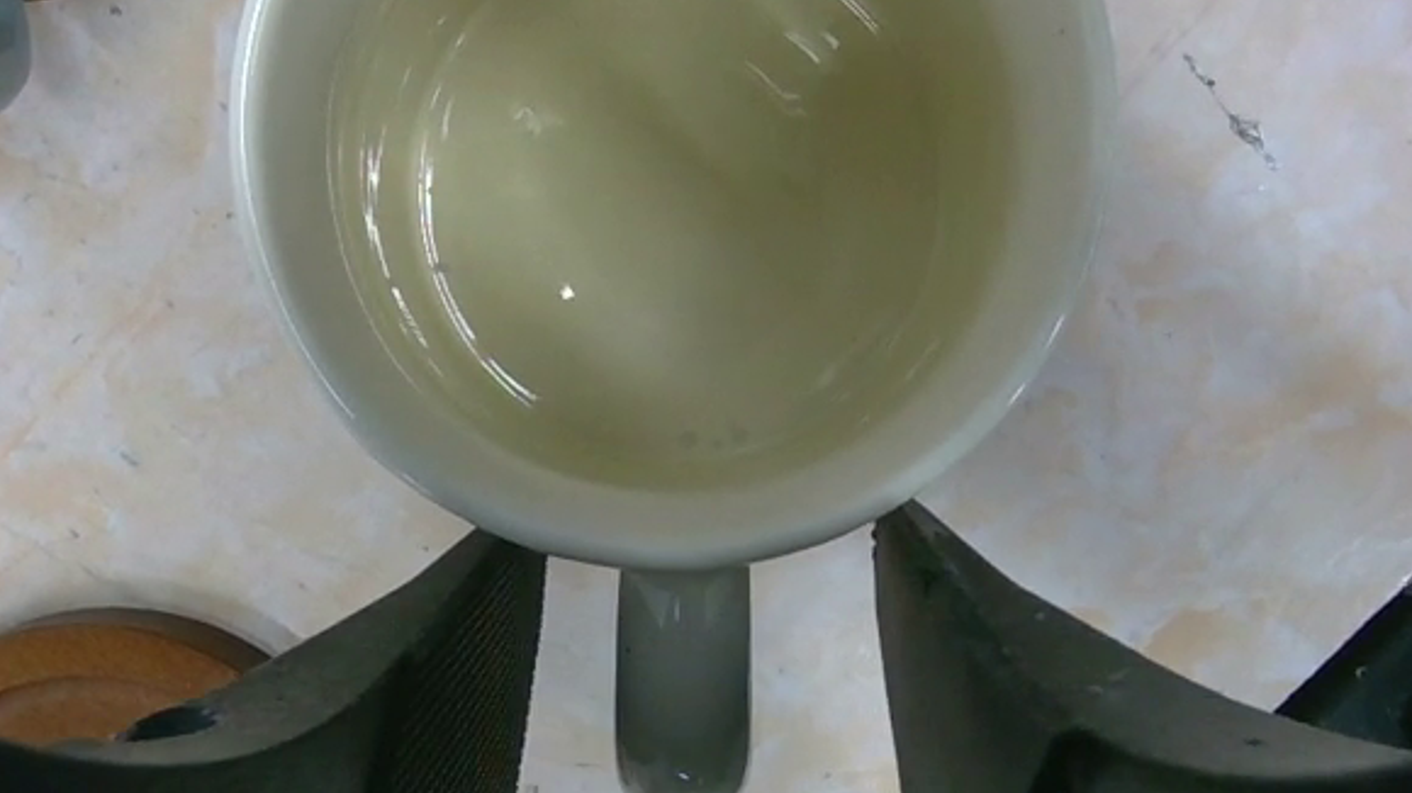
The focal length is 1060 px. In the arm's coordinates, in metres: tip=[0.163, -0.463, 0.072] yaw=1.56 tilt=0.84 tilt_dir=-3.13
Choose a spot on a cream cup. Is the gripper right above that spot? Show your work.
Cream cup: pixel (673, 171)
Going straight down, the gripper lands at: (708, 523)
Offset right in the image ≈ -0.005 m
Offset up in the image ≈ 0.047 m
Image right, in the arm's axes = (cos(yaw), sin(yaw)) = (cos(1.56), sin(1.56)) = (0.011, 1.000)
Image up, in the arm's axes = (-sin(yaw), cos(yaw)) = (-1.000, 0.011)
Move = offset right × image right + offset up × image up = -0.005 × (0.011, 1.000) + 0.047 × (-1.000, 0.011) = (-0.047, -0.004) m
New position = tip + move = (0.163, -0.463) + (-0.047, -0.004) = (0.116, -0.467) m
Distance to move = √((-0.047)² + (-0.004)²) = 0.047 m
Lined up (within 0.02 m)? 0.047 ≥ 0.02, so no
